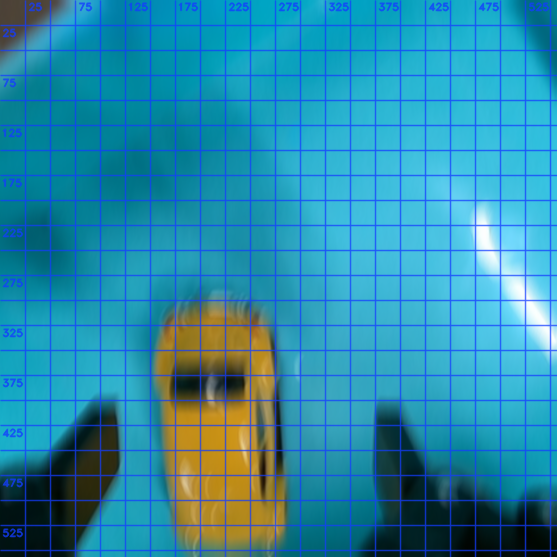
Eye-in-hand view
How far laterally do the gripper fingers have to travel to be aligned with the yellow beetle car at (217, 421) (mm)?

13 mm left.

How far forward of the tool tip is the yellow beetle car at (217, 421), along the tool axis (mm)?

About 21 mm.

